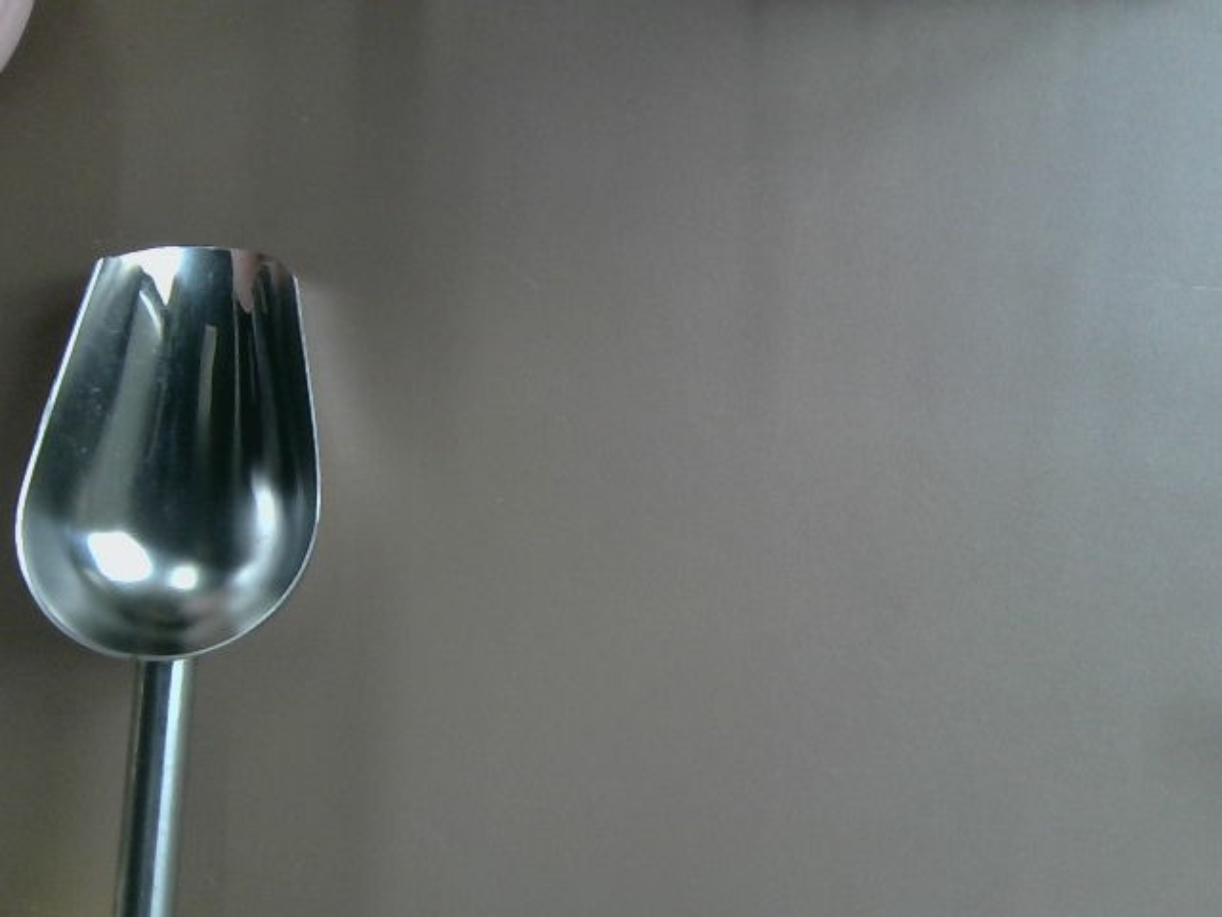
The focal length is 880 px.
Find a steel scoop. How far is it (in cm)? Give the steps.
Position in the image: (167, 511)
Opposite edges: (16, 532), (274, 610)
Size in the image = sqrt((274 - 16)^2 + (610 - 532)^2) = 270 px
Real size ≈ 8.6 cm
Depth = focal length * real size / size in the image = 880 * 8.6 / 270 = 28.0 cm
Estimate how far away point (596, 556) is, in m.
0.344
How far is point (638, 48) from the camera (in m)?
0.338
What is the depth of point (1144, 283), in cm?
35.8
